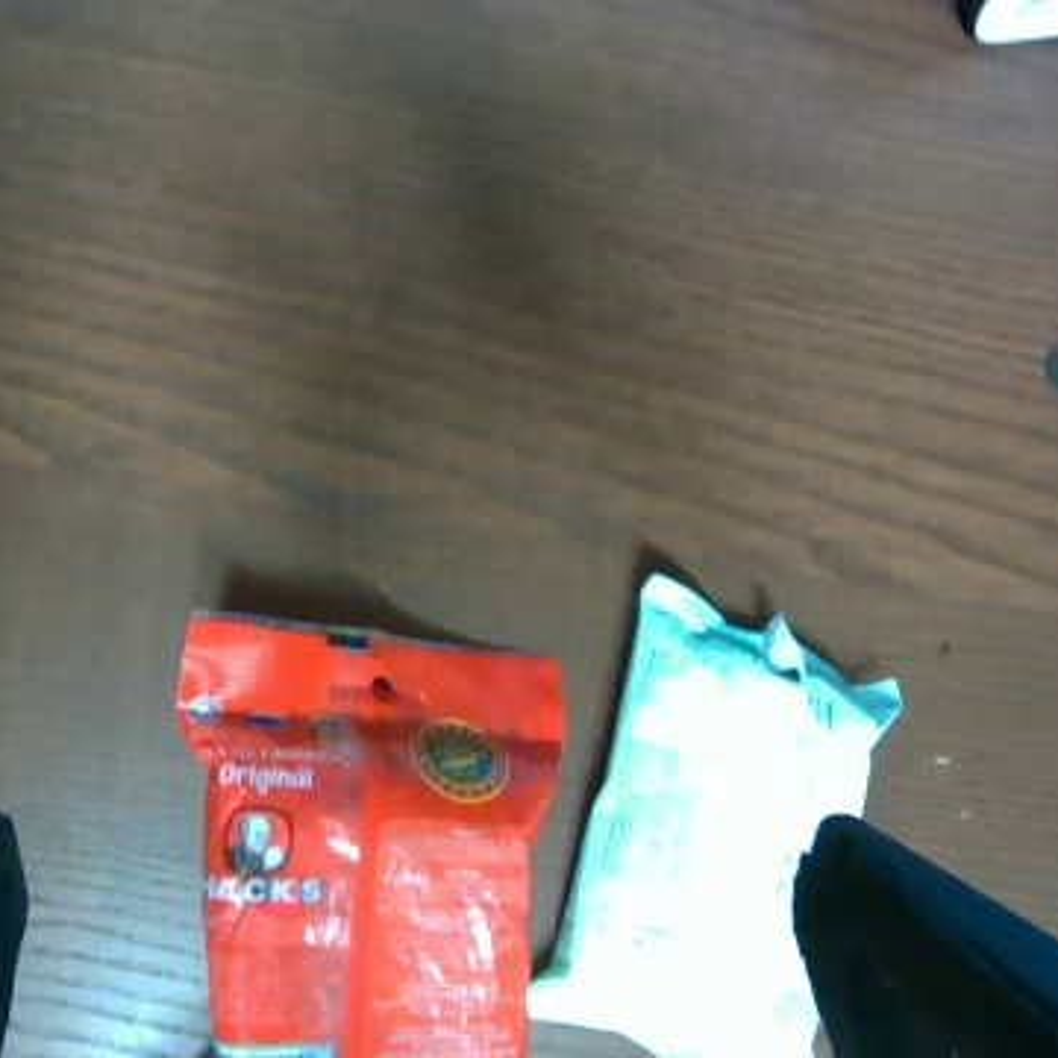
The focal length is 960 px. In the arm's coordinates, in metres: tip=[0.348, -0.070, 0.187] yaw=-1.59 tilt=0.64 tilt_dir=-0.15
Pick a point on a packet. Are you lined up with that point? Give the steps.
Packet: at (374, 739)
Going straight down, the gripper lands at: (338, 764)
Error right in the picture: about 0.010 m
Error up in the picture: about 0.006 m
Picture right, in the arm's axes = (cos(yaw), sin(yaw)) = (cos(-1.59), sin(-1.59)) = (-0.019, -1.000)
Picture up, in the arm's axes = (-sin(yaw), cos(yaw)) = (1.000, -0.019)
Move = error right * picture right + error up * picture up = 0.010 * (-0.019, -1.000) + 0.006 * (1.000, -0.019) = (0.006, -0.010) m
Target = tip + move = (0.348, -0.070) + (0.006, -0.010) = (0.354, -0.080) m
Length of the move = sqrt(0.006^2 + (-0.010)^2) = 0.012 m
Lined up (within 0.02 m)? 0.012 < 0.02, so yes
